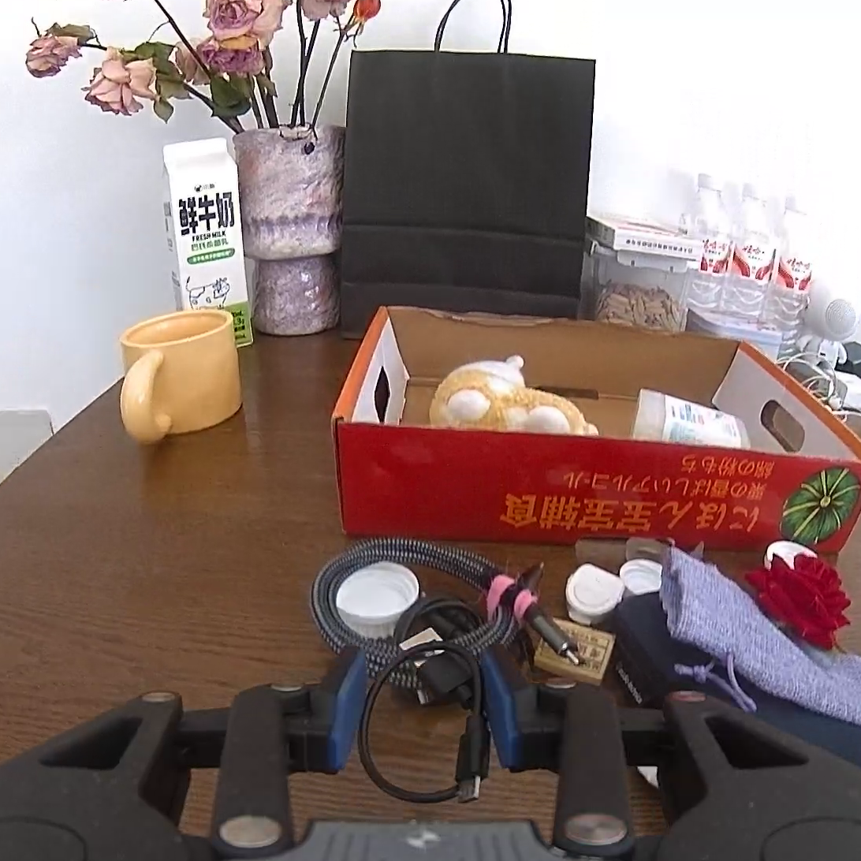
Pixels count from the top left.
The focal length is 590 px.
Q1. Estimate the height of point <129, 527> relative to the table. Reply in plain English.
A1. Measured up from the table, point <129, 527> is at 0.0 cm.

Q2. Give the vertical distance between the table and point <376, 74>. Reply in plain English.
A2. Relative to the table, the height of point <376, 74> is 29.5 cm.

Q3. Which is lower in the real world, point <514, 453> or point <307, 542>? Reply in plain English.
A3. Of point <514, 453> and point <307, 542>, point <307, 542> is lower.

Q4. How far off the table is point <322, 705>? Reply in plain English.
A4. Measured up from the table, point <322, 705> is at 11.2 cm.

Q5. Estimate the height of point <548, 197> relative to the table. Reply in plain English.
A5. Point <548, 197> is 16.7 cm above the table.

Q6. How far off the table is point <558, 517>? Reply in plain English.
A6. Measured up from the table, point <558, 517> is at 2.1 cm.

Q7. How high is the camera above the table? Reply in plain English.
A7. The camera is 19.7 cm above the table.

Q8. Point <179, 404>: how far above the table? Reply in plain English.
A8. Measured up from the table, point <179, 404> is at 2.6 cm.

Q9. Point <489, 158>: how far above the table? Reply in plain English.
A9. Point <489, 158> is 20.3 cm above the table.

